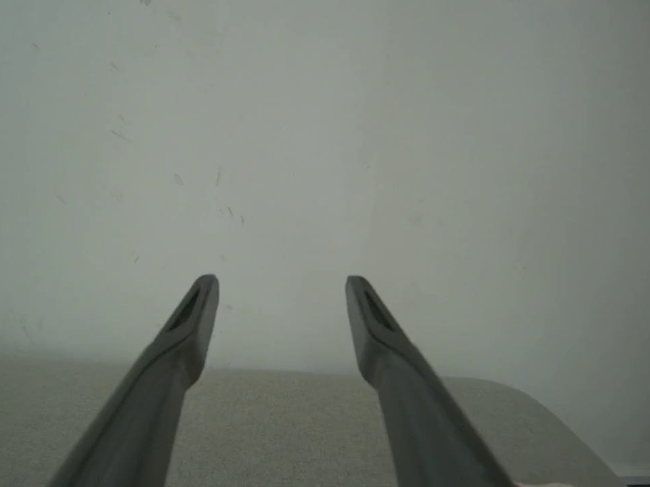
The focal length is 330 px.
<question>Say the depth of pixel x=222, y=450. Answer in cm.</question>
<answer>31.1 cm from the camera.</answer>
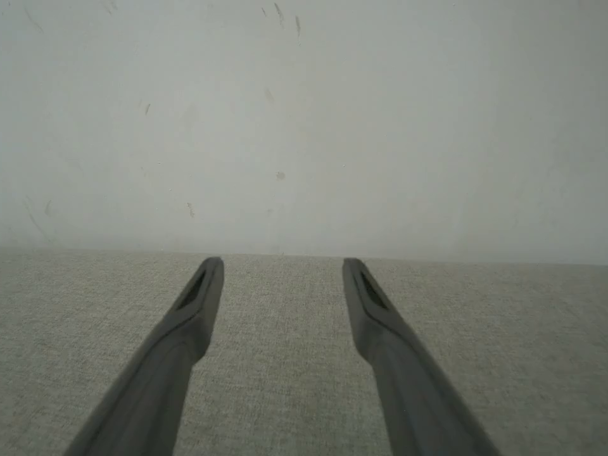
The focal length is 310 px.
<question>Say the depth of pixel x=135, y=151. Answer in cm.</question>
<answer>37.8 cm from the camera.</answer>
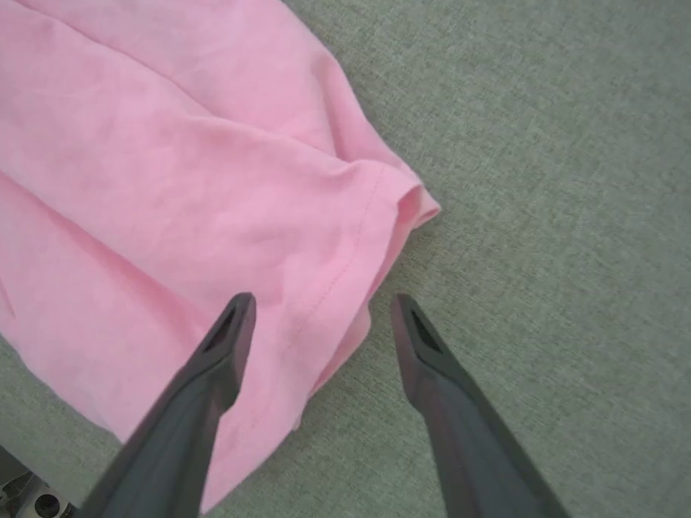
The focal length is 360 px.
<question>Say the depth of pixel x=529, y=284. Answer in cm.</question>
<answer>15.0 cm from the camera.</answer>
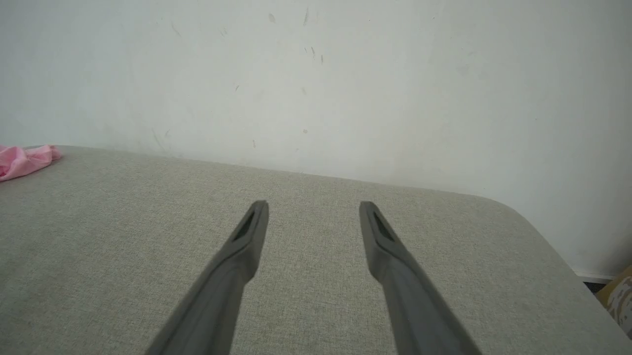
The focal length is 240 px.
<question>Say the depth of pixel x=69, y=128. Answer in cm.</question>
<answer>65.6 cm from the camera.</answer>
